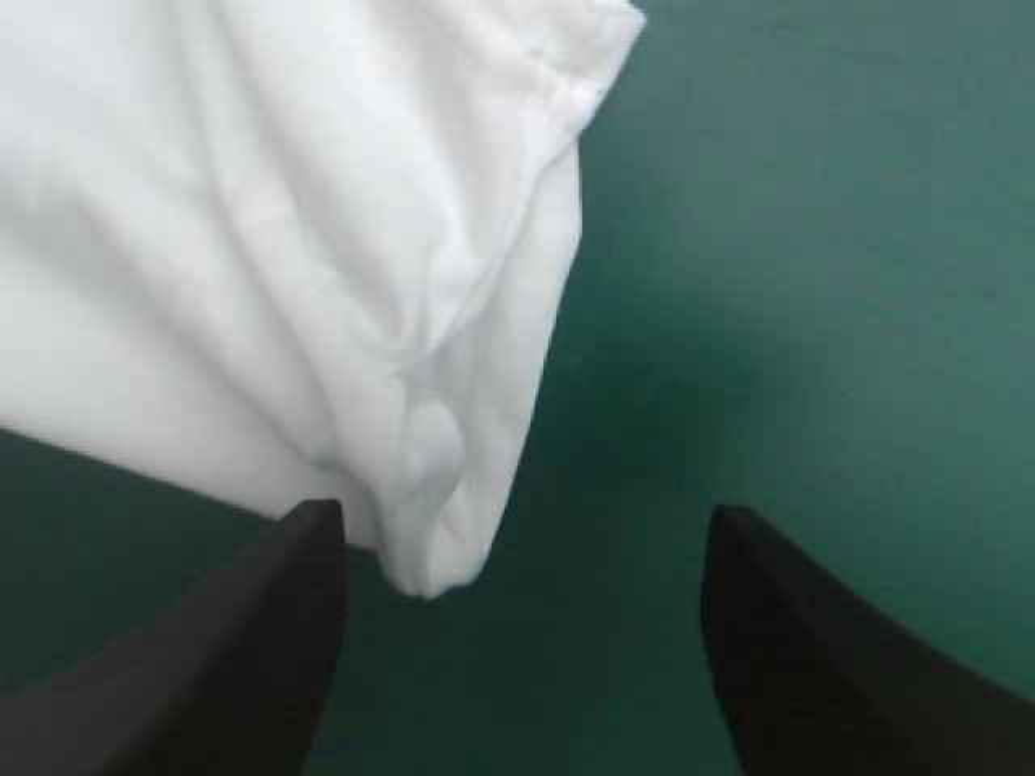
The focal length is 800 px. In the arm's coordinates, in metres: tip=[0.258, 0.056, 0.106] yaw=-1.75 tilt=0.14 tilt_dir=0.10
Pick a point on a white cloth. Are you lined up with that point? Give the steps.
White cloth: at (288, 217)
Spot straight below the gripper: (529, 483)
Gap right in the picture ≈ -0.043 m
Gap up in the picture ≈ 0.049 m
Picture right, in the arm's axes = (cos(yaw), sin(yaw)) = (cos(-1.75), sin(-1.75)) = (-0.178, -0.984)
Picture up, in the arm's axes = (-sin(yaw), cos(yaw)) = (0.984, -0.178)
Move = gap right × picture right + gap up × picture up = -0.043 × (-0.178, -0.984) + 0.049 × (0.984, -0.178) = (0.056, 0.034) m
Target = tip + move = (0.258, 0.056) + (0.056, 0.034) = (0.314, 0.090) m
Length of the move = √(0.056² + 0.034²) = 0.066 m
Lined up (within 0.02 m)? 0.066 ≥ 0.02, so no
